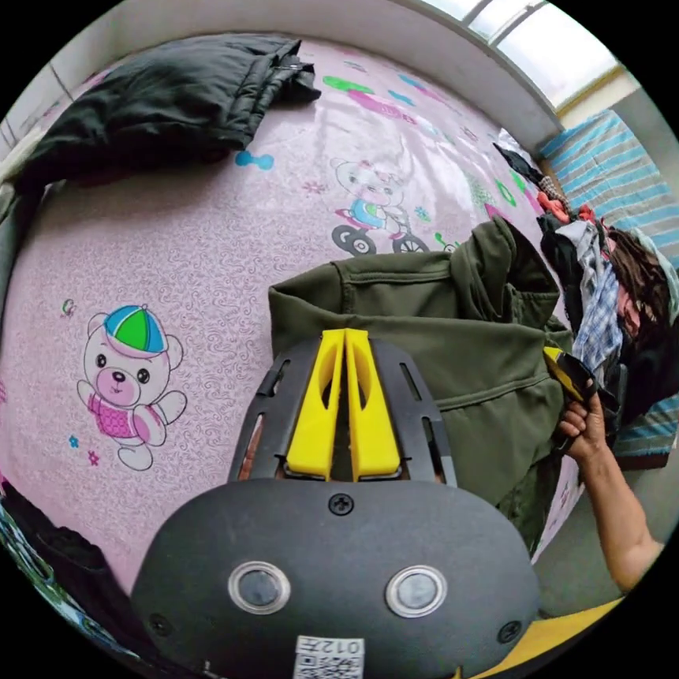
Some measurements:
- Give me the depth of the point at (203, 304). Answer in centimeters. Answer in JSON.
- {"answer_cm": 15.9}
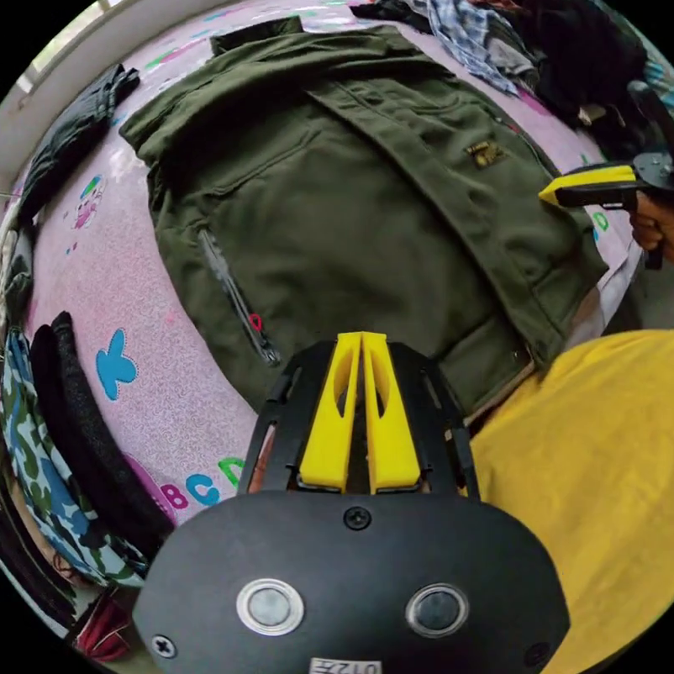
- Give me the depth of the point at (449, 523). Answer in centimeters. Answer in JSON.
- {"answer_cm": 4.2}
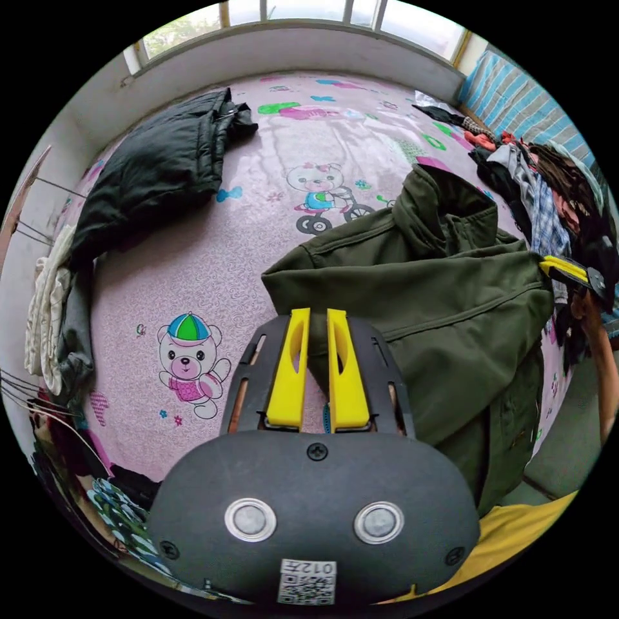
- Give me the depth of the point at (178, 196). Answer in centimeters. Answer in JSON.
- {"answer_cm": 17.7}
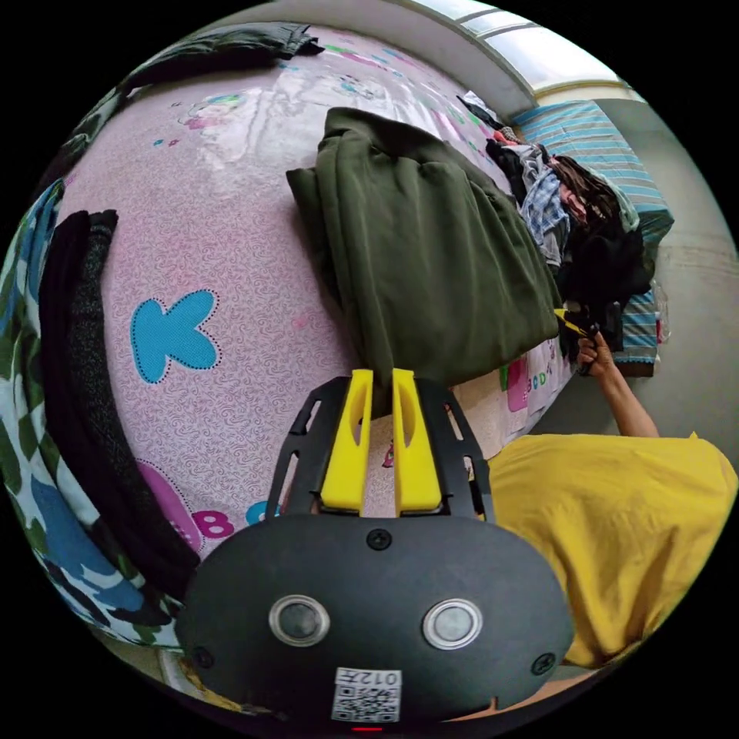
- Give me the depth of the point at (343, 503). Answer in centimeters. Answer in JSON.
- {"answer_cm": 6.1}
